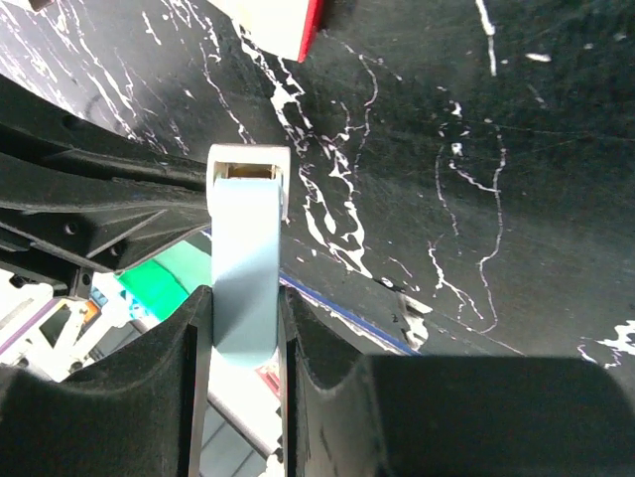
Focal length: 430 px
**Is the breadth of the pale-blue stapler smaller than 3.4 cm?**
Yes.

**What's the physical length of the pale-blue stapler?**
7.0 cm, roughly.

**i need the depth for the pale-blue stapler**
I'd estimate 12.5 cm.

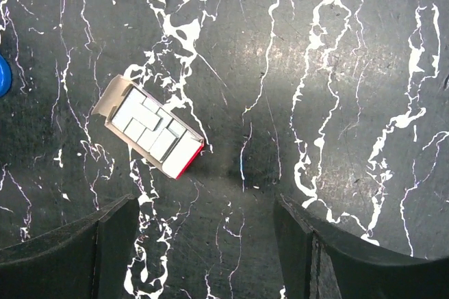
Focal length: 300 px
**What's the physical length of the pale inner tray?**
6.8 cm, roughly.

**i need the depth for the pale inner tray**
I'd estimate 22.8 cm.

